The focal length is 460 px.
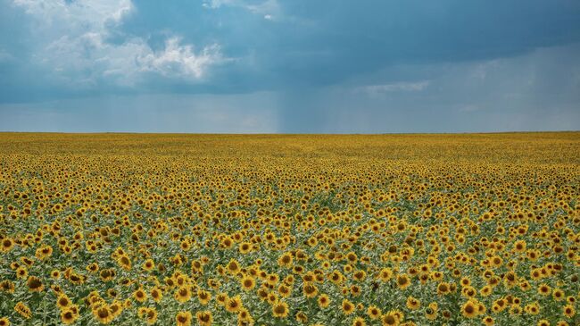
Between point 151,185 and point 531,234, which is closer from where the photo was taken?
point 531,234

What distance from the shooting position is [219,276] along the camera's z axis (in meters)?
7.57

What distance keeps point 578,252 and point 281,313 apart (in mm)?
5914

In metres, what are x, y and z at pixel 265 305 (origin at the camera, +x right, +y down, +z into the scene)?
(-0.34, 1.95, 6.24)

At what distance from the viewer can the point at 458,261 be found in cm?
748

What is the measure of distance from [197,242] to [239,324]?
3913 mm

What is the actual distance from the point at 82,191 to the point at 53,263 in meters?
5.10

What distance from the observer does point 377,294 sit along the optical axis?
6.68 m

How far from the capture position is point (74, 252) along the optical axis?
8.47 metres

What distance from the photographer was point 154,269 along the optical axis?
8039mm

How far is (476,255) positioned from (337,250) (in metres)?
2.95

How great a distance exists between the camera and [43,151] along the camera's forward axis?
40812mm

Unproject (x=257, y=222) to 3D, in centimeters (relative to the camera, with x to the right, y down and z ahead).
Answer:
(-71, 130, 993)

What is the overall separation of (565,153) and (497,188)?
2774cm

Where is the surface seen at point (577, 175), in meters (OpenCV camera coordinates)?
(13.13, 0.57, 20.77)

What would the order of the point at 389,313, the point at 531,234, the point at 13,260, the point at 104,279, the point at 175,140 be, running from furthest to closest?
the point at 175,140
the point at 531,234
the point at 13,260
the point at 104,279
the point at 389,313

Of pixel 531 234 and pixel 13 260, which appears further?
pixel 531 234

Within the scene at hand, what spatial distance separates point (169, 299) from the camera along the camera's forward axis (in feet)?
19.5

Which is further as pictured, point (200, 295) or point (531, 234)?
point (531, 234)

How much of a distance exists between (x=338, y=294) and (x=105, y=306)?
3015 millimetres

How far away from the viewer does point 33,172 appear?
20.7m

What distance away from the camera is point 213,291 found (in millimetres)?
7109

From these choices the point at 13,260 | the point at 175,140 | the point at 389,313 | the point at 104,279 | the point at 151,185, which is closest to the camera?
the point at 389,313
